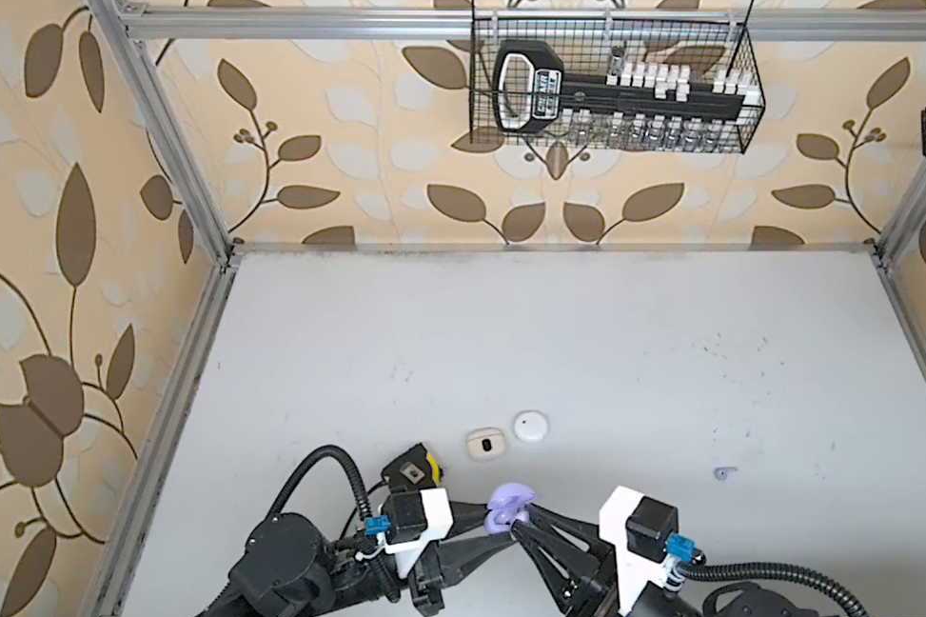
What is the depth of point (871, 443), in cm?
98.5
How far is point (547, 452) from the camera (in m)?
0.979
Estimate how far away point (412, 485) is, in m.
0.912
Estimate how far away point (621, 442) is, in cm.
98.7
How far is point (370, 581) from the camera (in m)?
0.583
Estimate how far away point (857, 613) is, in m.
0.395
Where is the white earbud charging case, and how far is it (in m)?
(531, 426), 0.984 m
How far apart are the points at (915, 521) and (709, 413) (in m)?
0.288
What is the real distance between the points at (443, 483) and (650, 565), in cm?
50.9
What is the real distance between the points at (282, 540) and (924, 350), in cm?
105.4
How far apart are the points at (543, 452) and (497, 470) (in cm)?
7.0
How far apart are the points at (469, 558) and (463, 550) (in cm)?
0.8
